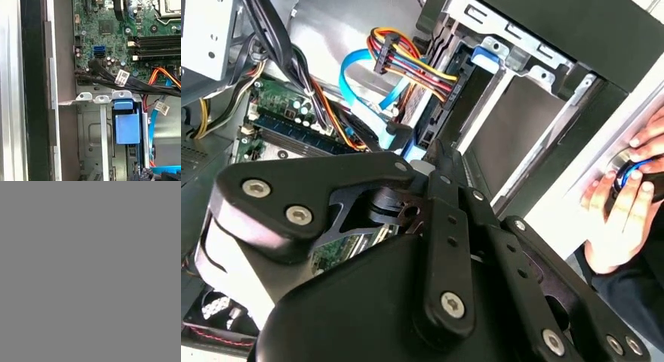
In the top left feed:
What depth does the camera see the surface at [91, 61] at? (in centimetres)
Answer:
It's roughly 31.1 centimetres from the lens.
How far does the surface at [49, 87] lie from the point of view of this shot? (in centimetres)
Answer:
The camera is 20.6 centimetres from the surface at [49, 87].
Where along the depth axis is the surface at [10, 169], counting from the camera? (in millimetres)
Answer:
The camera is 400 millimetres from the surface at [10, 169].
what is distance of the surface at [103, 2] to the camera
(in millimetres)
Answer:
Roughly 351 millimetres.
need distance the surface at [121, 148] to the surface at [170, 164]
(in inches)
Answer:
approx 7.0 inches
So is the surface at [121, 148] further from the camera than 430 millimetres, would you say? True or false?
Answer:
False
